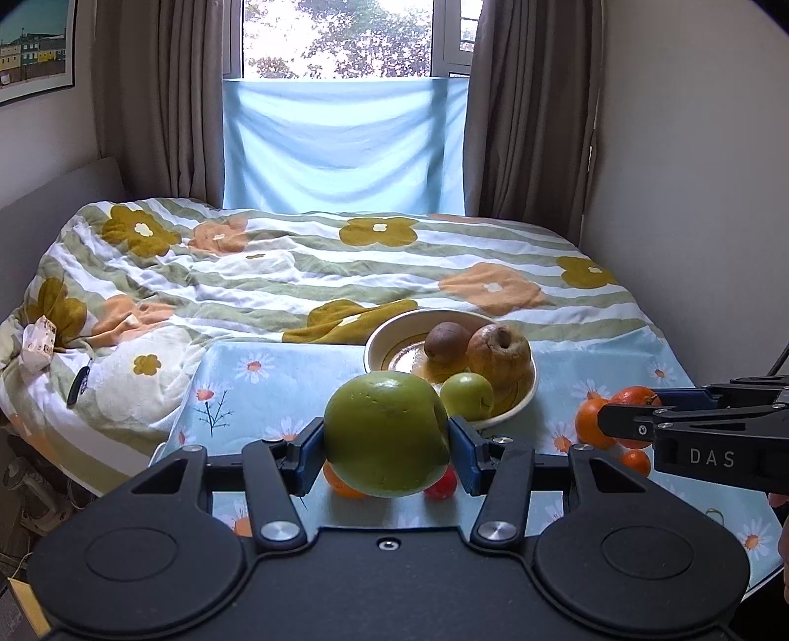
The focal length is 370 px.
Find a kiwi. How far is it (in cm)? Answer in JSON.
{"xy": [448, 339], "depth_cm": 43.4}
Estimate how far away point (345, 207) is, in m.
1.632
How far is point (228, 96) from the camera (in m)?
1.276
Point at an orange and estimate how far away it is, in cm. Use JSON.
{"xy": [587, 430], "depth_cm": 34.2}
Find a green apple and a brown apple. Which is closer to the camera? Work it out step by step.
Green apple: at (384, 423), depth: about 12.2 cm
Brown apple: at (499, 354), depth: about 37.9 cm
Compare the depths: 12.2 < 37.9
Answer: green apple
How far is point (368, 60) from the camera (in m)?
1.271
